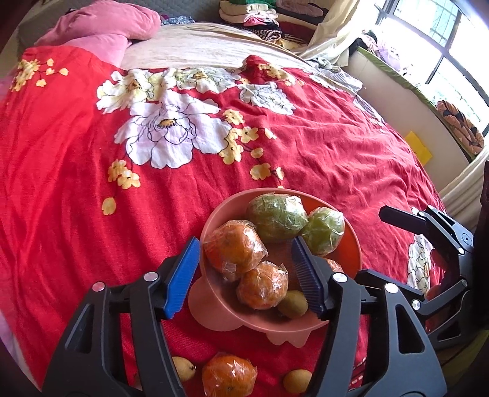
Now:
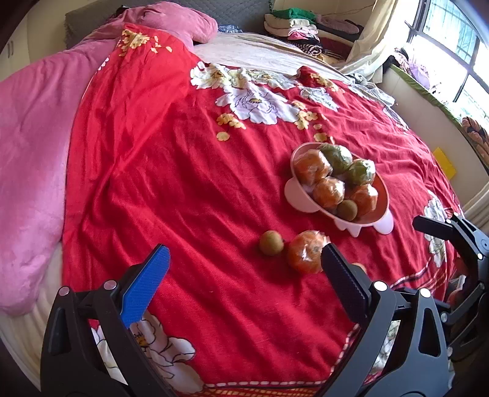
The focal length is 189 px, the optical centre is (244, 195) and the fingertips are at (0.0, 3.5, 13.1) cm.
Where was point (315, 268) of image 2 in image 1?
out of view
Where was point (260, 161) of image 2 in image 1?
[152, 251]
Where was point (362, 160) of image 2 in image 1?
[324, 213]
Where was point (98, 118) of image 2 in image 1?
out of view
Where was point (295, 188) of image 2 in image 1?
[205, 296]
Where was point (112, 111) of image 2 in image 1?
out of view
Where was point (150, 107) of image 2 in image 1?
[37, 170]
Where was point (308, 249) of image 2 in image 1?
[219, 391]
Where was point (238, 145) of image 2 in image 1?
[125, 224]
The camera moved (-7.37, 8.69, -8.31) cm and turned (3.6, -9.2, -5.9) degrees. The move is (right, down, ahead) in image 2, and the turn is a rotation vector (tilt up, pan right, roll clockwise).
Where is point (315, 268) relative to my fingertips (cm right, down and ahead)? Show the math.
Match in image 1: out of view, so can't triangulate
Depth by eye: about 14.8 cm
Right of the camera: about 6.2 cm
Down from the camera: about 6.4 cm
Offset = (right, down, depth) - fingertips = (6.2, 6.4, 14.8) - (0.0, 3.5, 13.1) = (6.2, 2.9, 1.7) cm
Between the fingers? no
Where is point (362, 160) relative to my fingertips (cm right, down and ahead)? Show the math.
Match in image 1: (324, 213)
Lens distortion: too large to triangulate
Depth by eye: about 23.0 cm
Right of the camera: about 17.0 cm
Down from the camera: about -5.0 cm
Offset = (right, down, depth) - fingertips = (17.0, -5.0, 23.0) - (0.0, 3.5, 13.1) = (17.0, -8.5, 9.9) cm
Between the fingers? no
